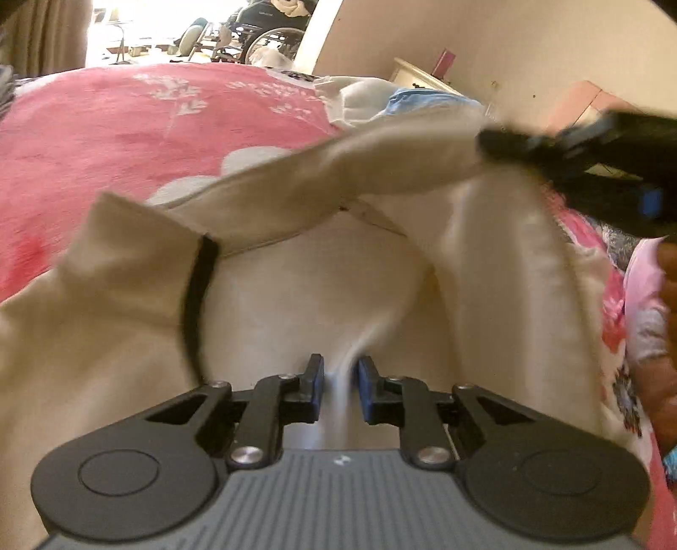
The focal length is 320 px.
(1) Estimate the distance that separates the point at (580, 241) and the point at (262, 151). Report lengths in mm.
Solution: 768 mm
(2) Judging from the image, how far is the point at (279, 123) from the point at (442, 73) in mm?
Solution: 1378 mm
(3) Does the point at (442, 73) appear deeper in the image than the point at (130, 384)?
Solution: Yes
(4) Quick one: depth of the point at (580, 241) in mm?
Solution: 630 mm
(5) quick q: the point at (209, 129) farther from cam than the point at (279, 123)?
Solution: No
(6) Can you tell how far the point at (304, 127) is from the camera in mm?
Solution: 367 mm
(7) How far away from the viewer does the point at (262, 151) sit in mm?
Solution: 295 mm
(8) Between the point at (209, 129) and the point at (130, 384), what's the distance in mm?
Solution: 284 mm
